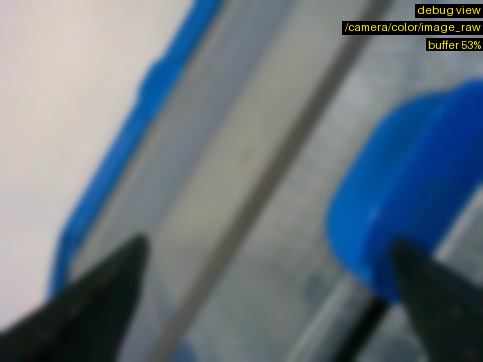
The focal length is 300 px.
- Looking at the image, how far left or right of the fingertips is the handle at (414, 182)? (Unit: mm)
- 46mm right or so.
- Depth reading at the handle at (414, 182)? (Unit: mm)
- It's 94mm away.
